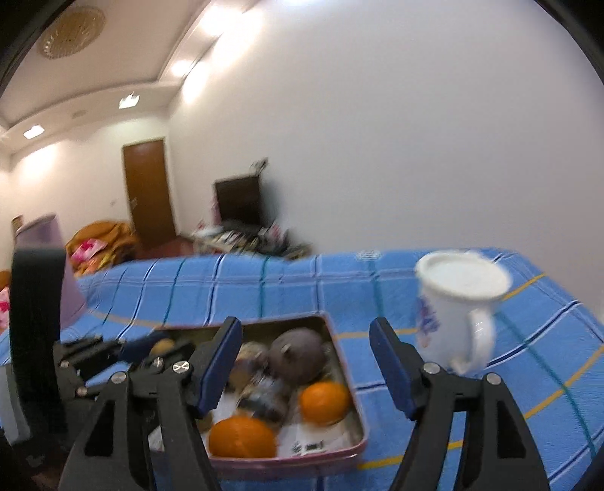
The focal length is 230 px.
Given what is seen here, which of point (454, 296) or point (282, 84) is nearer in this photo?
point (454, 296)

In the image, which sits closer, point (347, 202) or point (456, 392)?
point (456, 392)

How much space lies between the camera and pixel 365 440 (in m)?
0.101

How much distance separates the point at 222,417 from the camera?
0.534 feet

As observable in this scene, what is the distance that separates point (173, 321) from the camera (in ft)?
0.989

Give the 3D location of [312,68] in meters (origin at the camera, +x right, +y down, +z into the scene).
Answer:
(0.051, -1.250, 1.133)

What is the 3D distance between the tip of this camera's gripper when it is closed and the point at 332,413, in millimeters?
82

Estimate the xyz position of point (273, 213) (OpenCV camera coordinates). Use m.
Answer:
(-0.257, -0.381, 1.861)

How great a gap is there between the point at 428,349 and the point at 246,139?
2.114m

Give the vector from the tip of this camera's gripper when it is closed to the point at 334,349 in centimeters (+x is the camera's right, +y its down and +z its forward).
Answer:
(2.6, 4.5, 7.0)

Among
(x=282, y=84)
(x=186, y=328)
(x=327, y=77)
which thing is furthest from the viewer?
(x=282, y=84)

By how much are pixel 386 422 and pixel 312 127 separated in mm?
1538

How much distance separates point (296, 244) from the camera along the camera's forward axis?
1.735 metres

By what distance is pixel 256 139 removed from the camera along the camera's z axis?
1746 millimetres

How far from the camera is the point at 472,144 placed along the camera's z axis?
720mm

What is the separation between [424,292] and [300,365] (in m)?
0.129

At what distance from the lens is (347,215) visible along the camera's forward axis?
1370 mm

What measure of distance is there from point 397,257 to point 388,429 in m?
0.233

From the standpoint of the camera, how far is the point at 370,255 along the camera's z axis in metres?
0.327

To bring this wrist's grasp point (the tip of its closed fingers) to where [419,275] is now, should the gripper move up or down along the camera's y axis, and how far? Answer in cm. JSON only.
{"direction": "up", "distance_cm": 2.2}

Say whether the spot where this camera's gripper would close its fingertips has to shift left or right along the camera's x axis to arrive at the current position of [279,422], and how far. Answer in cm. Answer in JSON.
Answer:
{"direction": "left", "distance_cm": 2.0}

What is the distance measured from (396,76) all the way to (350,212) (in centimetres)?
84.8

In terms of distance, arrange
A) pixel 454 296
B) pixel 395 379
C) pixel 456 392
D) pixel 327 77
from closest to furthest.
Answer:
pixel 456 392 → pixel 395 379 → pixel 454 296 → pixel 327 77

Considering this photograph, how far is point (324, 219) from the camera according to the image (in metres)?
1.506

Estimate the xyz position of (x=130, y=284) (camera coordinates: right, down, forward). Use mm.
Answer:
(-332, 48, 350)

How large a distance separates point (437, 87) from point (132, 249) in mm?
3729

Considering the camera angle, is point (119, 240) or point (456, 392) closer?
point (456, 392)
